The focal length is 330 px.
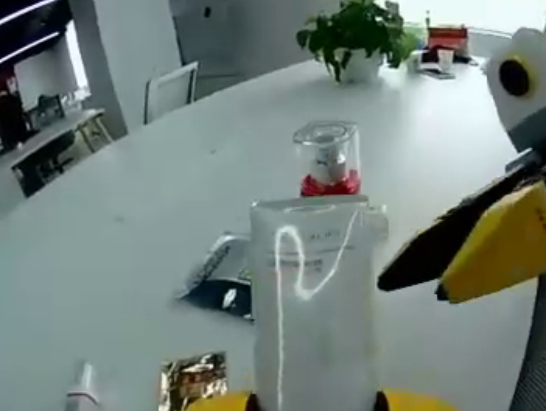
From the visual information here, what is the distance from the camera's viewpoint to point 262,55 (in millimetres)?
2953

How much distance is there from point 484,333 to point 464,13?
2431 mm

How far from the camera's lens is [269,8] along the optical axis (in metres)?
2.631

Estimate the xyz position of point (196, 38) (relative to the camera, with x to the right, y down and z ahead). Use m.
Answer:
(-0.891, -1.861, 3.259)

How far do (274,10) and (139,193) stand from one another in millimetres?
2677

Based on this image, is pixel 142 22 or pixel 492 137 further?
pixel 142 22

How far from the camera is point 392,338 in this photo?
0.249 m

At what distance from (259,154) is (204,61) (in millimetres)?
3230

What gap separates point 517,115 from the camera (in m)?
0.148

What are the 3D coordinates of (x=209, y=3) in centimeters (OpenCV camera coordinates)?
(-72.9, -210.9, 293.3)

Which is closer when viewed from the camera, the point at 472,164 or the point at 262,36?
the point at 472,164

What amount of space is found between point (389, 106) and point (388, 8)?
0.495 m

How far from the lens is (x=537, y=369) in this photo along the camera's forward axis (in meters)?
0.176

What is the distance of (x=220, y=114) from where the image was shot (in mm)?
980

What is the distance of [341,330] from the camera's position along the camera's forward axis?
104mm

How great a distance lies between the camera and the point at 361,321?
105 millimetres

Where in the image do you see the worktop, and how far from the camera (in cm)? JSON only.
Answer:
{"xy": [95, 277], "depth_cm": 41.3}

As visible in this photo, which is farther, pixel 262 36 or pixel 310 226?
pixel 262 36

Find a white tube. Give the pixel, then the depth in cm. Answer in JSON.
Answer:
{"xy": [313, 354], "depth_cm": 10.1}
